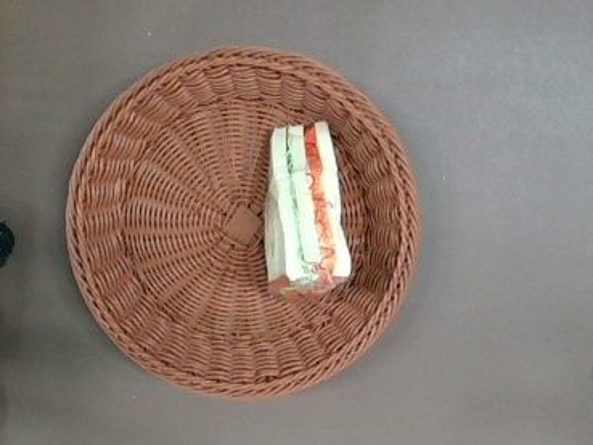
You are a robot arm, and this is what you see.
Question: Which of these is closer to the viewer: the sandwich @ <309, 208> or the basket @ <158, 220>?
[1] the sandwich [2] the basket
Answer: 1

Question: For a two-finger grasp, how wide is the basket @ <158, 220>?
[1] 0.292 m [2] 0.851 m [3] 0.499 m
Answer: 1

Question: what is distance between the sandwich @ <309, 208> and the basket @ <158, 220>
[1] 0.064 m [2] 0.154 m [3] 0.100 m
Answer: 2

